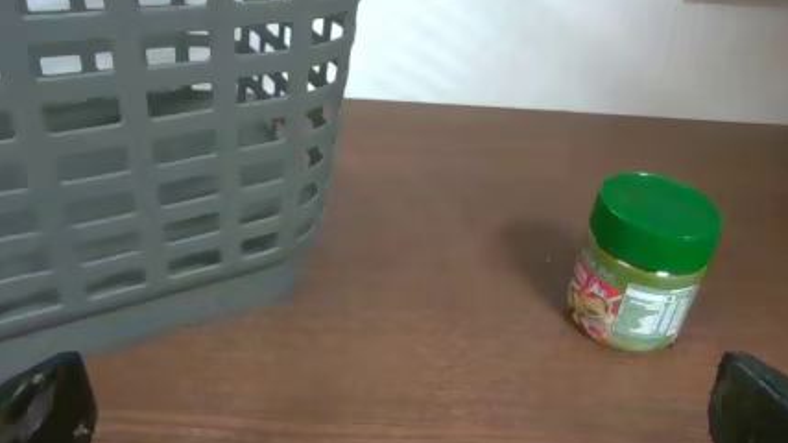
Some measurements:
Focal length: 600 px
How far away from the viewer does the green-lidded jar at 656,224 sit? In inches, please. The distance between the lens and the green-lidded jar at 656,224 is 12.2 in.
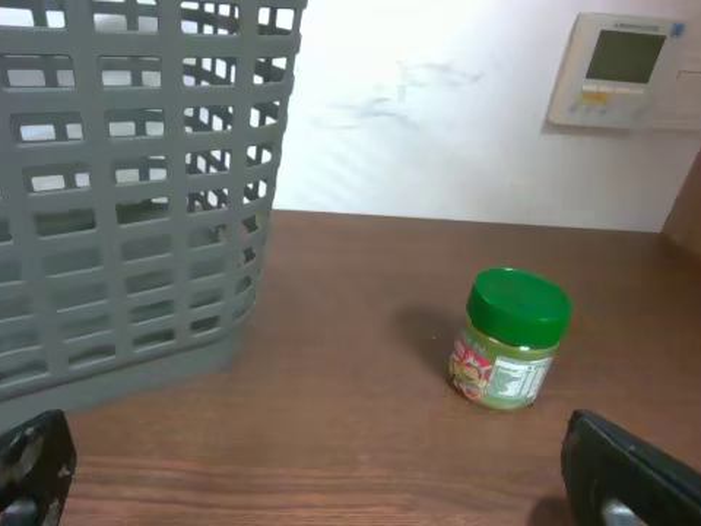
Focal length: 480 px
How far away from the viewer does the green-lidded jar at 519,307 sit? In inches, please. The distance between the lens and the green-lidded jar at 519,307 is 12.2 in.
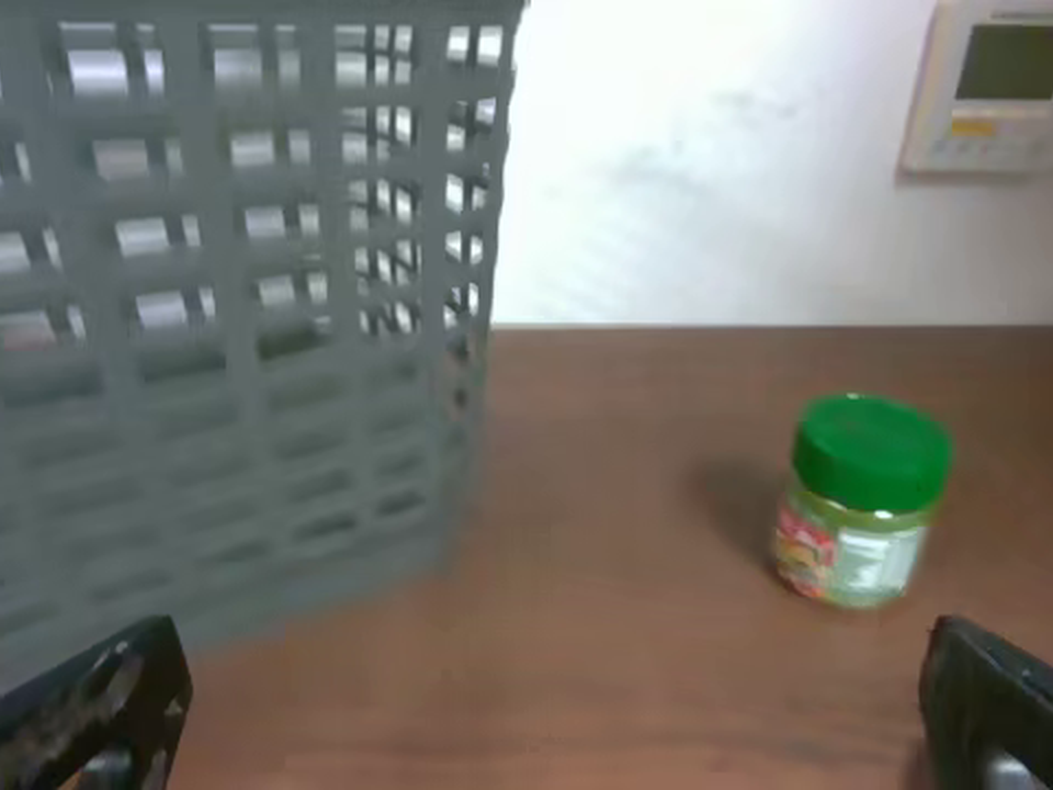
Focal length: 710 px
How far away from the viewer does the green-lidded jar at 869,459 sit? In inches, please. The distance between the lens and the green-lidded jar at 869,459 is 12.0 in.
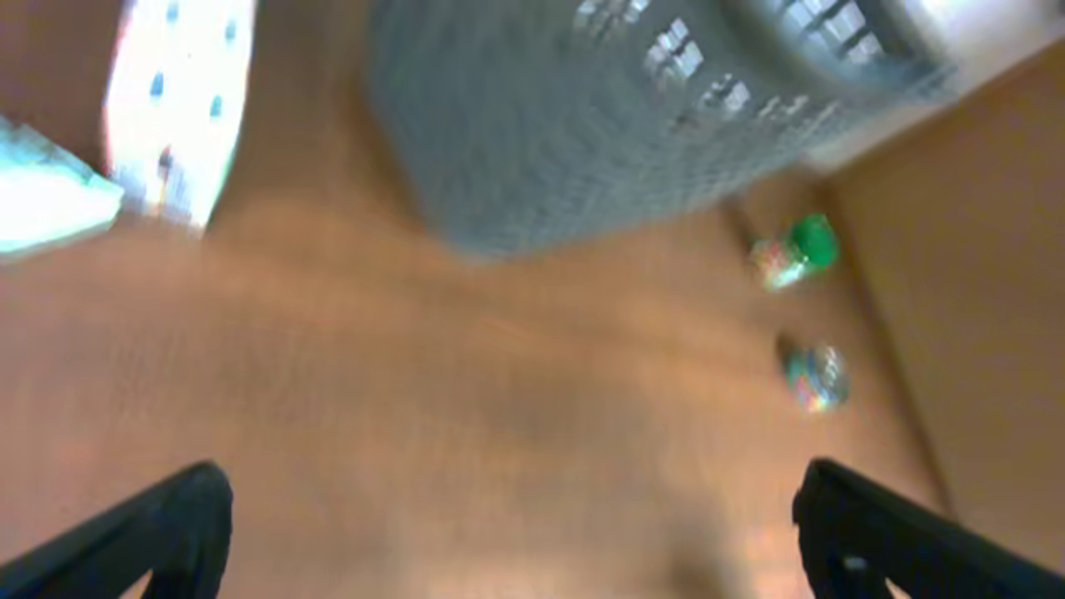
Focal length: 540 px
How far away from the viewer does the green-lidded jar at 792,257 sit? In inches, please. The distance between the lens and the green-lidded jar at 792,257 is 26.5 in.
